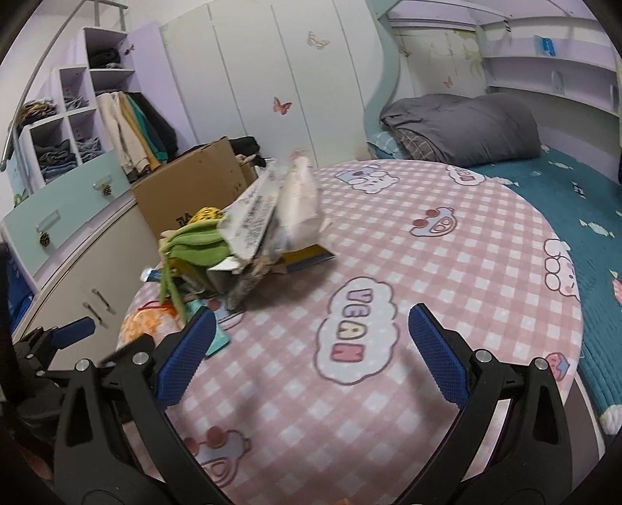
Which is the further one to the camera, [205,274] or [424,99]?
[424,99]

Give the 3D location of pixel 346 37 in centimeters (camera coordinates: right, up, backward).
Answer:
(21.4, 127.5, -110.2)

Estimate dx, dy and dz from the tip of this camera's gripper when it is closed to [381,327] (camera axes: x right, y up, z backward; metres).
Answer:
(0.047, -0.025, -0.027)

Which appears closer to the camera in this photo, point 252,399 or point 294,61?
point 252,399

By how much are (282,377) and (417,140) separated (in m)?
1.079

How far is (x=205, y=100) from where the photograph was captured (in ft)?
4.123

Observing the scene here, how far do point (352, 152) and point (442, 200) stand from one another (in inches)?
54.16

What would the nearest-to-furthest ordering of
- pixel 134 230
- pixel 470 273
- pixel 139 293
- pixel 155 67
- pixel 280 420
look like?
1. pixel 280 420
2. pixel 470 273
3. pixel 139 293
4. pixel 134 230
5. pixel 155 67

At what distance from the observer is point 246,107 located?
1321 mm

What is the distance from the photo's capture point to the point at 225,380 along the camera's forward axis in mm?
148

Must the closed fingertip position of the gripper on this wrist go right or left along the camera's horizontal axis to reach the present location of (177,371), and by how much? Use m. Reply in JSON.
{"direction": "left", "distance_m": 0.049}

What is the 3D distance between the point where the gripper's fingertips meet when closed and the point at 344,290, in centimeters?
7.3

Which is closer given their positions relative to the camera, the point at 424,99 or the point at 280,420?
the point at 280,420

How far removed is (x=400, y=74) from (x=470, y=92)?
60.6cm

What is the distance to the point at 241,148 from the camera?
4.216ft

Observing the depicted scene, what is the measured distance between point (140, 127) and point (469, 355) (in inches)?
56.20

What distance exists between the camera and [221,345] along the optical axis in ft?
0.574

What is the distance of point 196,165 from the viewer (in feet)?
2.694

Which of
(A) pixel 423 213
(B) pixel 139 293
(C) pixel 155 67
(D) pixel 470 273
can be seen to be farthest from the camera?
(C) pixel 155 67

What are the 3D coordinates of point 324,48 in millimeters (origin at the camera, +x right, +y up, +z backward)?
(71, 1189, -1145)

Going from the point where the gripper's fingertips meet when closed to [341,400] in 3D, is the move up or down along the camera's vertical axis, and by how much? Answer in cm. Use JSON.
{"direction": "down", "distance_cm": 6.0}

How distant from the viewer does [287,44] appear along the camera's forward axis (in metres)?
1.115

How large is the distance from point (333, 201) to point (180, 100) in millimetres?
1494

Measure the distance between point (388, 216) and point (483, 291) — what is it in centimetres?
14.6

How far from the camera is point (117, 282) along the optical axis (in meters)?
0.688

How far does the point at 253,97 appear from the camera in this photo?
129.0 centimetres

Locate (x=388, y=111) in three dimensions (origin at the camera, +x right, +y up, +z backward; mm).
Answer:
(469, 785, -1276)
